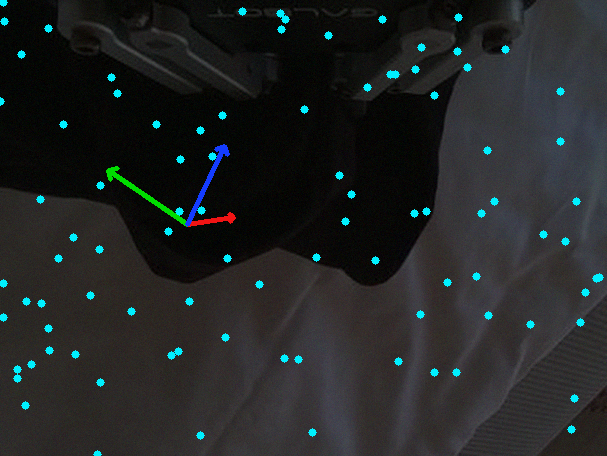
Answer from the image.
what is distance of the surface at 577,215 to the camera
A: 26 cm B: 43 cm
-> B
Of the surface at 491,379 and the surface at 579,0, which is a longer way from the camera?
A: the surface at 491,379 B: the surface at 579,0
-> A
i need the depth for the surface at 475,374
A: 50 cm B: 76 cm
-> A
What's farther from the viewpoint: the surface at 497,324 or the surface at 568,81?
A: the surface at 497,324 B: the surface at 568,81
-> A
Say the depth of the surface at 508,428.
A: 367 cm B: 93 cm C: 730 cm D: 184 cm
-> B
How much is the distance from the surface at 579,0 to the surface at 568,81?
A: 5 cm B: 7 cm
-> A
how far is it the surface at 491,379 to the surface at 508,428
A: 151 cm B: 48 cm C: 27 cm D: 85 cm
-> B
